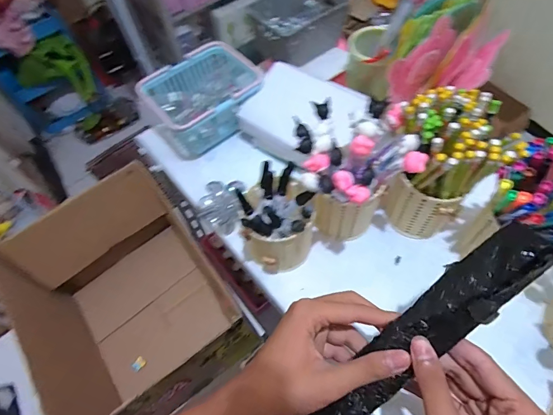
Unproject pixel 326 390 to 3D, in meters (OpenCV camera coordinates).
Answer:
(0.039, 0.142, 0.279)

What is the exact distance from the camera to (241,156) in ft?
1.871

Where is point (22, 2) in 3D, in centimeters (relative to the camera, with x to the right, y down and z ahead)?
(-113.5, -91.4, 160.2)

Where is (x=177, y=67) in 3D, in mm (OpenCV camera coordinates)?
(-155, -219, 562)

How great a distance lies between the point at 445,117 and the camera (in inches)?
13.85

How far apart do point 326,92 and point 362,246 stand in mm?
249

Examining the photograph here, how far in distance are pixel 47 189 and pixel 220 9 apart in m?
1.465

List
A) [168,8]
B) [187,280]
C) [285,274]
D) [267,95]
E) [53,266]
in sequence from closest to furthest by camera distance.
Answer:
[285,274] → [267,95] → [53,266] → [187,280] → [168,8]

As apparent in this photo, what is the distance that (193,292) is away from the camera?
2.724 feet

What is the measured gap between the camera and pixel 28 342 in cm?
64.4

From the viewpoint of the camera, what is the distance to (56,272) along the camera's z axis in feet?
2.431

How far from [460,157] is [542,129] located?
1735mm

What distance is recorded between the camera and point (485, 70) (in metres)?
0.383

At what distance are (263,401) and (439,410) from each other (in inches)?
5.07

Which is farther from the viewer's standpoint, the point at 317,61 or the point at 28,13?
the point at 28,13

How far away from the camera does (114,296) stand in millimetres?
913

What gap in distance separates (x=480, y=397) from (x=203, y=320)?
670mm

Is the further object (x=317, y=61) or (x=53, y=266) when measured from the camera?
(x=53, y=266)

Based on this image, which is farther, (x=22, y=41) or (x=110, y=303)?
(x=22, y=41)

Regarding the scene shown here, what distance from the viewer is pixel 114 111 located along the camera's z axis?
2.088m

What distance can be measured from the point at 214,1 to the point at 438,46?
3.718 ft

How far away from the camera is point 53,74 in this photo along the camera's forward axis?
1830mm

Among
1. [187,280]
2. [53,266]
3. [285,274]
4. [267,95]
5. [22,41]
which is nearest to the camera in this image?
[285,274]
